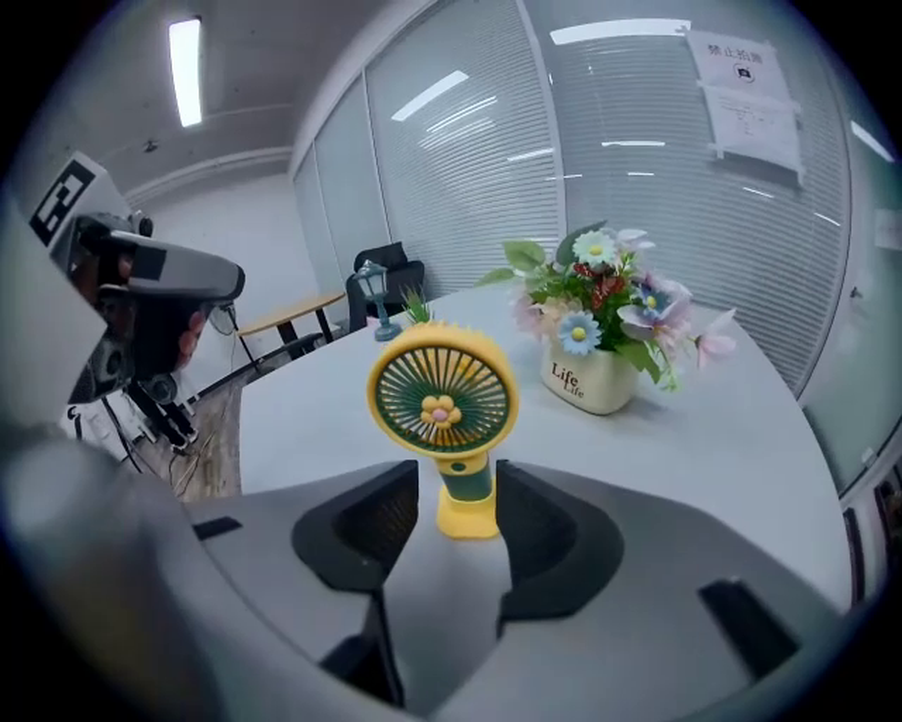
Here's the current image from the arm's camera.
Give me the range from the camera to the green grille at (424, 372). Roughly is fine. Roughly 102 mm.
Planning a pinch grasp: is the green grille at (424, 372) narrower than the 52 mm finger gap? No.
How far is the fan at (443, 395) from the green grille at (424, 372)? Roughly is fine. Roughly 14 mm.
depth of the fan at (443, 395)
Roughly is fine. Roughly 104 mm.
